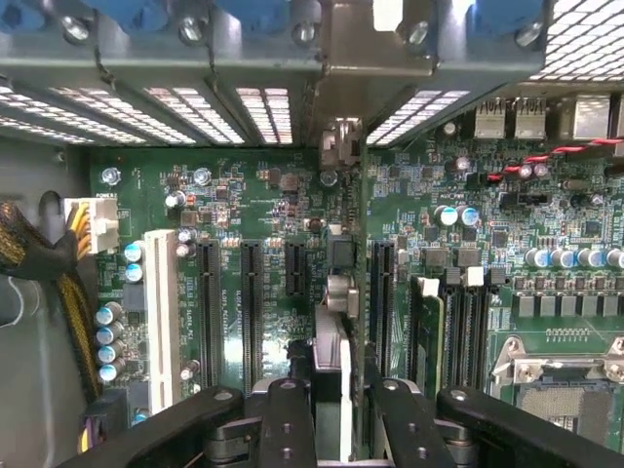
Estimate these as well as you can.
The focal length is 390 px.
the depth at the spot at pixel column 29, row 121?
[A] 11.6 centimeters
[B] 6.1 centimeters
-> A
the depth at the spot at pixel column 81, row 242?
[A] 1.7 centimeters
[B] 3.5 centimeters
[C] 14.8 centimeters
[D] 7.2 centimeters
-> C
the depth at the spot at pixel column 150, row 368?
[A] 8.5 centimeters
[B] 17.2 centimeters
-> B
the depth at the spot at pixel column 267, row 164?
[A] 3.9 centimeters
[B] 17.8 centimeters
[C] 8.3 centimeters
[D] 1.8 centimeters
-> B
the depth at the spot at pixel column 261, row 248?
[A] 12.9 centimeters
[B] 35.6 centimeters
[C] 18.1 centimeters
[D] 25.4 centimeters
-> C
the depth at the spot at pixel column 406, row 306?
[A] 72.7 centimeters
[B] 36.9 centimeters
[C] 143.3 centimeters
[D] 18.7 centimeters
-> D
